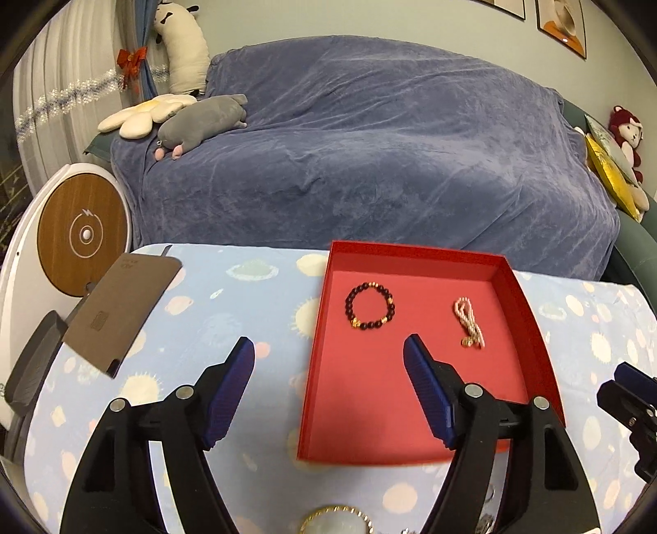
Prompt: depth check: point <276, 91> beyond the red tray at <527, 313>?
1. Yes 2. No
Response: 1

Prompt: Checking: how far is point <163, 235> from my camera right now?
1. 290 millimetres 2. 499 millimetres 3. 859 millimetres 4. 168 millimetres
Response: 3

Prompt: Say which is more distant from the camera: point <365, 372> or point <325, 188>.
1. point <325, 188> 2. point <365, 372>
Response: 1

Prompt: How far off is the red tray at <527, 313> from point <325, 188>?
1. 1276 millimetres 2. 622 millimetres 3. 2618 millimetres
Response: 2

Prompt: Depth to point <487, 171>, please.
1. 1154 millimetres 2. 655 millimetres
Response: 2

